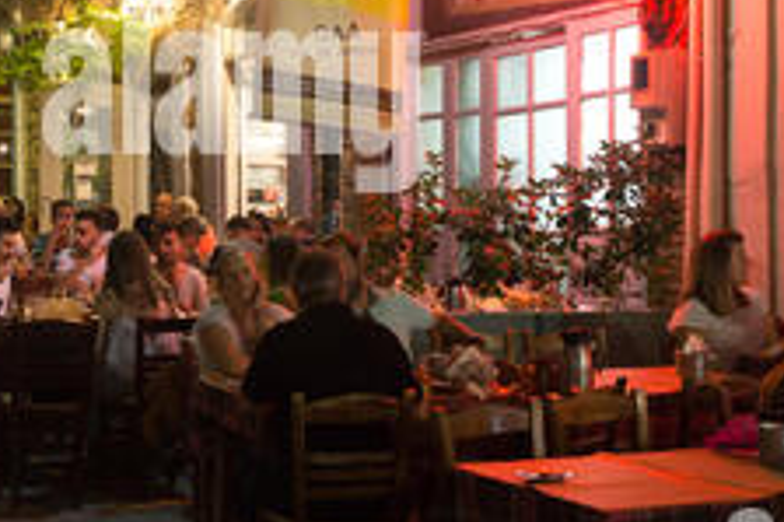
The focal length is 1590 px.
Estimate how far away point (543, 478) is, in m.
4.86
